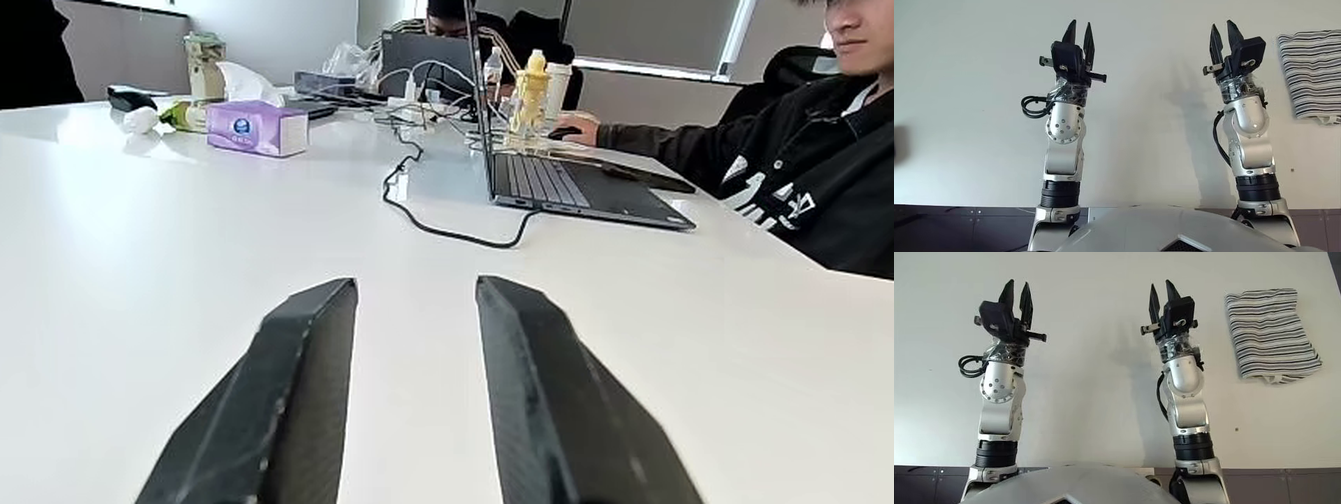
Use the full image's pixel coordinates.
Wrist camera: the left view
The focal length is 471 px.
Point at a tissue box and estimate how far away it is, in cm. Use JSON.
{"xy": [258, 132], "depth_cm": 72.8}
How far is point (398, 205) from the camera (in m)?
0.571
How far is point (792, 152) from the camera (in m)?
0.784
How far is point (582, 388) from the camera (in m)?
0.063
